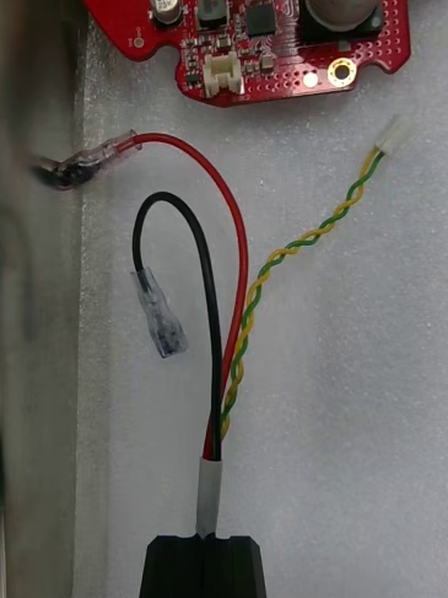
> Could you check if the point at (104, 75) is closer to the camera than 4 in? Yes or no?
No
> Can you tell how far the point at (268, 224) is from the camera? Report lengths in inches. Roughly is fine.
Around 5 in
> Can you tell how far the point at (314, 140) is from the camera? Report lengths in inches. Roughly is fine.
Around 5 in
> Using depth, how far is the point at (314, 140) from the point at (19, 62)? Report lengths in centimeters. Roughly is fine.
Around 7 cm
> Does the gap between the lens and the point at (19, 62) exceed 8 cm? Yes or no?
Yes
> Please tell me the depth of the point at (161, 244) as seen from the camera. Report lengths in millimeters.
Around 125 mm
